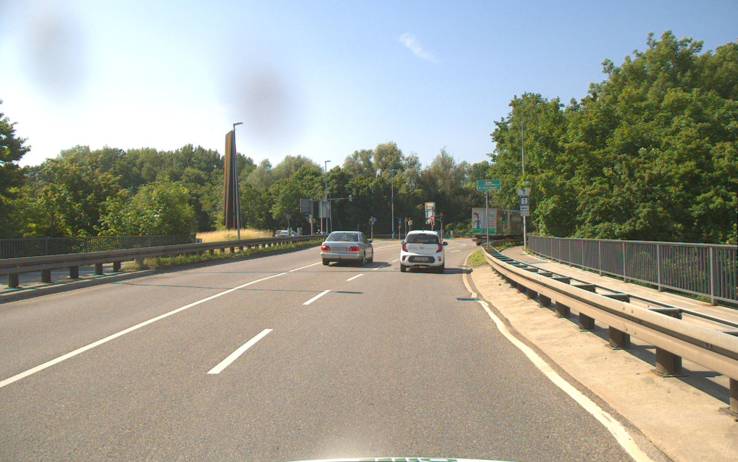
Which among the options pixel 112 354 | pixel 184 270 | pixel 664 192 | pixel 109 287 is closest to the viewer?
pixel 112 354

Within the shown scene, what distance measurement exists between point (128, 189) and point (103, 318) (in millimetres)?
26176

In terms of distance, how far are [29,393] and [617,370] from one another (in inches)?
224

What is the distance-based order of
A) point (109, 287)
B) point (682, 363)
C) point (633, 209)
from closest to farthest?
point (682, 363)
point (109, 287)
point (633, 209)

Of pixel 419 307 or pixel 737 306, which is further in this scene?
pixel 419 307

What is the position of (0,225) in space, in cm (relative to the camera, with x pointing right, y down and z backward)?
(-1154, -4, -1914)

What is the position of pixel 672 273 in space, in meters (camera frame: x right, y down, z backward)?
(5.94, 0.87, -12.40)

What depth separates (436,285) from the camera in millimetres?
17128

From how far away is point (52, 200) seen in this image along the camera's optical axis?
30.2 metres

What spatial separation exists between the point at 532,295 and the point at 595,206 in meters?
19.2

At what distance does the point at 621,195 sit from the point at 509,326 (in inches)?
906

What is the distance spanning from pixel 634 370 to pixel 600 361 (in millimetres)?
591

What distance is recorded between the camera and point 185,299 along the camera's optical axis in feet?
42.9

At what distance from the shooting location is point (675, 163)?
32044 millimetres

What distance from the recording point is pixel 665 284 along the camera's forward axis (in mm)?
12760

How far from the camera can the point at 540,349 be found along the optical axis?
7802 millimetres

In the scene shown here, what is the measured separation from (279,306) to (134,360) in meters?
5.04

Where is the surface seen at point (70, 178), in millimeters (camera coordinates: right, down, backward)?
(-15332, -2334, -31283)

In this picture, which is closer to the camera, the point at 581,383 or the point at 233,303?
the point at 581,383

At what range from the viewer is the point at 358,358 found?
726 centimetres

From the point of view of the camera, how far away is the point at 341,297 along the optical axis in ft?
45.8

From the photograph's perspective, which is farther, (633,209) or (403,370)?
(633,209)

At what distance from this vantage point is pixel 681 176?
31455mm
